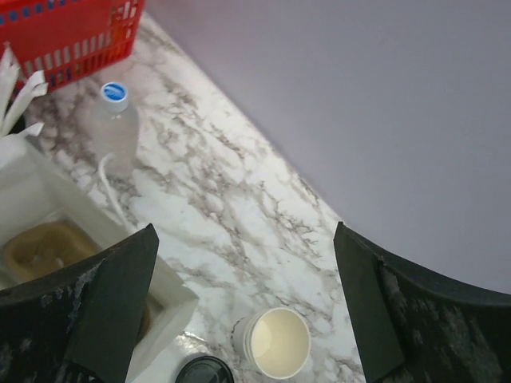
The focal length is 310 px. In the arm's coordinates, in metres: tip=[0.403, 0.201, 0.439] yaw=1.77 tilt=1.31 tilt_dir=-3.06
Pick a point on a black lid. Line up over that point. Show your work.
Black lid: at (204, 369)
Going straight down, the gripper lands at: (179, 283)
Error right in the image ~ 0.086 m
Error up in the image ~ -0.098 m
Image right, in the arm's axes = (cos(yaw), sin(yaw)) = (cos(1.77), sin(1.77)) = (-0.198, 0.980)
Image up, in the arm's axes = (-sin(yaw), cos(yaw)) = (-0.980, -0.198)
Move = error right * image right + error up * image up = 0.086 * (-0.198, 0.980) + (-0.098) * (-0.980, -0.198) = (0.079, 0.104) m
Goal = tip + move = (0.403, 0.201) + (0.079, 0.104) = (0.482, 0.305) m
Distance to move = sqrt(0.079**2 + 0.104**2) = 0.131 m
Lined up before the move (within 0.02 m)? 0.131 >= 0.02, so no
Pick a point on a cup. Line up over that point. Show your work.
Cup: at (272, 338)
Going straight down, the gripper lands at: (179, 283)
Error right in the image ~ 0.187 m
Error up in the image ~ -0.055 m
Image right, in the arm's axes = (cos(yaw), sin(yaw)) = (cos(1.77), sin(1.77)) = (-0.198, 0.980)
Image up, in the arm's axes = (-sin(yaw), cos(yaw)) = (-0.980, -0.198)
Move = error right * image right + error up * image up = 0.187 * (-0.198, 0.980) + (-0.055) * (-0.980, -0.198) = (0.017, 0.194) m
Goal = tip + move = (0.403, 0.201) + (0.017, 0.194) = (0.420, 0.395) m
Distance to move = sqrt(0.017**2 + 0.194**2) = 0.195 m
Lined up before the move (within 0.02 m)? 0.195 >= 0.02, so no
